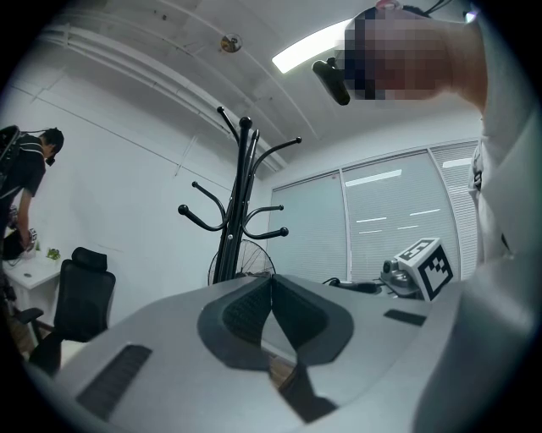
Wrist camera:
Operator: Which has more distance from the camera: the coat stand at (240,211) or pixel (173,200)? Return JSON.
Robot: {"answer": "pixel (173,200)"}
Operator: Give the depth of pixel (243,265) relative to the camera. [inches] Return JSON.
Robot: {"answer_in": 43.9}
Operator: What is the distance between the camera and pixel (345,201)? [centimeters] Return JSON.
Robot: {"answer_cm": 127.7}
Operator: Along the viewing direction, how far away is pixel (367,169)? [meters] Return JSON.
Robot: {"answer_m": 1.214}
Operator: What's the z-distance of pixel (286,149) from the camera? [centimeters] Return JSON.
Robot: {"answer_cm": 219.7}
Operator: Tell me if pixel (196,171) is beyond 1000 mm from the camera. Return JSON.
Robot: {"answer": true}
